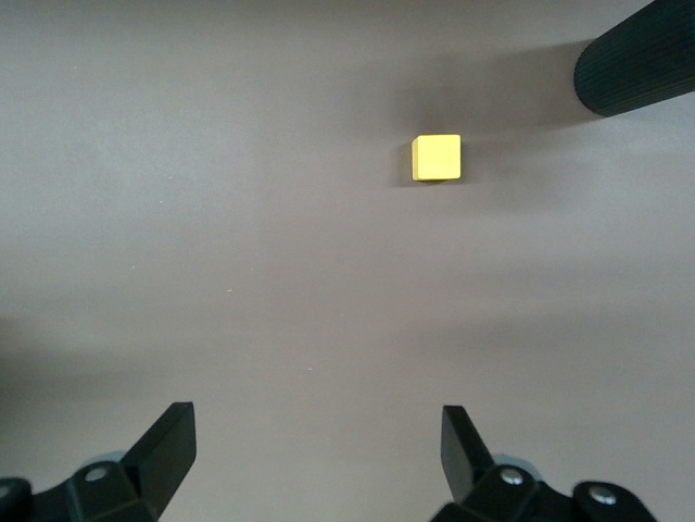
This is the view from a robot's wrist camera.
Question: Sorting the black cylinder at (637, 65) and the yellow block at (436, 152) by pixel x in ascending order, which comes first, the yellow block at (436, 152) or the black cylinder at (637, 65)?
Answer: the yellow block

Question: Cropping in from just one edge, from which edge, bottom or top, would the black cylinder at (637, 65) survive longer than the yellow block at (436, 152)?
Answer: bottom

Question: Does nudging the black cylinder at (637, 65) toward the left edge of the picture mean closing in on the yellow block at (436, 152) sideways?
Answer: yes

